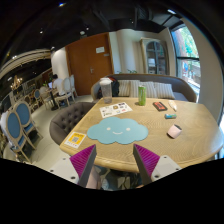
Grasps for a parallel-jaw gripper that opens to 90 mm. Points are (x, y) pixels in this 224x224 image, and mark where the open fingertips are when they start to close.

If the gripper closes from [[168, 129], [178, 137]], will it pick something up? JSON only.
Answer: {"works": true}

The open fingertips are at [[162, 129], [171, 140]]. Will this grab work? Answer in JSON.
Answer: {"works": false, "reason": "slips"}

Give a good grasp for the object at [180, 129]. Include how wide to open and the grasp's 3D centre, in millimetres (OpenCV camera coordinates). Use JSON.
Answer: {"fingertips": [[169, 127], [180, 136]], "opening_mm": 86, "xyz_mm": [324, 105, 357]}

